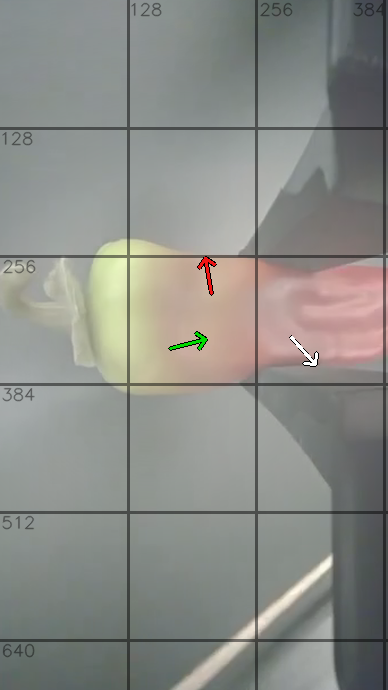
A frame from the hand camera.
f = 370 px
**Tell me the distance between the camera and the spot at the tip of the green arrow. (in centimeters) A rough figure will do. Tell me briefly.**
9 cm from the camera.

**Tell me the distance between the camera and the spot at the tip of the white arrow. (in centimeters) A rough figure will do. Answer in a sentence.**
It's about 9 cm away.

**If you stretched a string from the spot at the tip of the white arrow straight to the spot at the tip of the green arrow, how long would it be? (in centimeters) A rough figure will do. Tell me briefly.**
Close to 3 cm.

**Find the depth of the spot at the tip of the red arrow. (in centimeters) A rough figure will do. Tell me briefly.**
9 cm.

